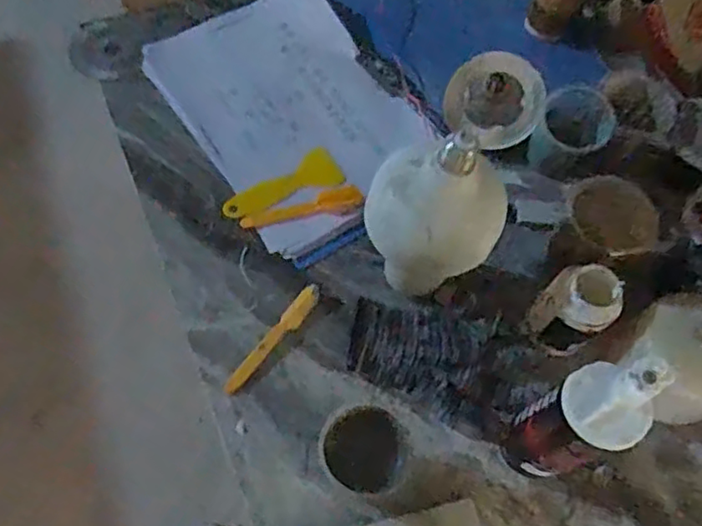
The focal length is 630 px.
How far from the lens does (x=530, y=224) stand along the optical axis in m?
0.638

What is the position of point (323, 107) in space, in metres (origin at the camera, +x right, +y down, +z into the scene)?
(-0.031, -0.170, 0.682)

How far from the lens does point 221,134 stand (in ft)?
2.149

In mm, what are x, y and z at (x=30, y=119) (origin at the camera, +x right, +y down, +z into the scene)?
(-950, -425, 1792)

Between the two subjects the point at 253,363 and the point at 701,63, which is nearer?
the point at 253,363

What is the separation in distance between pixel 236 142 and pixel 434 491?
0.391 metres

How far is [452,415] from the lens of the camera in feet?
1.778

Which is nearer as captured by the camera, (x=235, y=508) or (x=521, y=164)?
(x=235, y=508)

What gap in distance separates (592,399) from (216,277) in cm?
33.7

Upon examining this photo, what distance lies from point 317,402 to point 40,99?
161.5 cm

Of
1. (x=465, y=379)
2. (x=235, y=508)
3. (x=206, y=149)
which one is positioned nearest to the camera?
(x=235, y=508)

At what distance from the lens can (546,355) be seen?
22.20 inches

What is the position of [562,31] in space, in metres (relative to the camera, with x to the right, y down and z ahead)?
(0.240, -0.264, 0.731)

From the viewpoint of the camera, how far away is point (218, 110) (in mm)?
669

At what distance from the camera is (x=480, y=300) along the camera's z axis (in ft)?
1.863

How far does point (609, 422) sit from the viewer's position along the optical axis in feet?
1.353

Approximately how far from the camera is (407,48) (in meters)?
0.729

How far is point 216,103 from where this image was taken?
0.672 metres

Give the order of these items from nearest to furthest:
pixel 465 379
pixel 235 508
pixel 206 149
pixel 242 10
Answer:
pixel 235 508 < pixel 465 379 < pixel 206 149 < pixel 242 10

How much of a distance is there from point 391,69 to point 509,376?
0.367 m

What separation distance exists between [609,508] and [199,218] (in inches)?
17.39

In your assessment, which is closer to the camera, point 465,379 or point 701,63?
point 465,379

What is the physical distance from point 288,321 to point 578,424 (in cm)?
26.2
